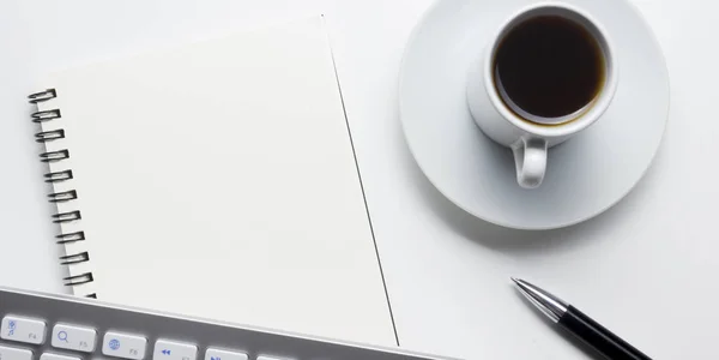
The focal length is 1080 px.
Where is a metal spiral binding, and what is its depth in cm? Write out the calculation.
Pixel: (59, 178)
Edge pixels: (40, 91), (85, 295)
Apparent size = √((85 − 40)² + (295 − 91)²) = 209 px
Physical size ≈ 9.3 cm
Distance = focal length × physical size / apparent size = 1080 × 9.3 / 209 = 48.1 cm
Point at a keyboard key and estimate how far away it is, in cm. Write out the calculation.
Pixel: (73, 337)
Edge pixels: (52, 335), (94, 341)
Apparent size = √((94 − 52)² + (341 − 335)²) = 42 px
Physical size ≈ 1.6 cm
Distance = focal length × physical size / apparent size = 1080 × 1.6 / 42 = 41.1 cm
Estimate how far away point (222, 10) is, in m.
0.485
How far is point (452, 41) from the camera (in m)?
0.462
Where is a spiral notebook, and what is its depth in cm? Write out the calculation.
Pixel: (217, 186)
Edge pixels: (37, 93), (382, 283)
Apparent size = √((382 − 37)² + (283 − 93)²) = 394 px
Physical size ≈ 17.4 cm
Distance = focal length × physical size / apparent size = 1080 × 17.4 / 394 = 47.7 cm
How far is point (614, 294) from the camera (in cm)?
47.8
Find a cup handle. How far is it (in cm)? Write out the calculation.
Pixel: (530, 161)
Edge pixels: (530, 138), (530, 187)
Apparent size = 187 − 138 = 49 px
Physical size ≈ 1.9 cm
Distance = focal length × physical size / apparent size = 1080 × 1.9 / 49 = 41.9 cm
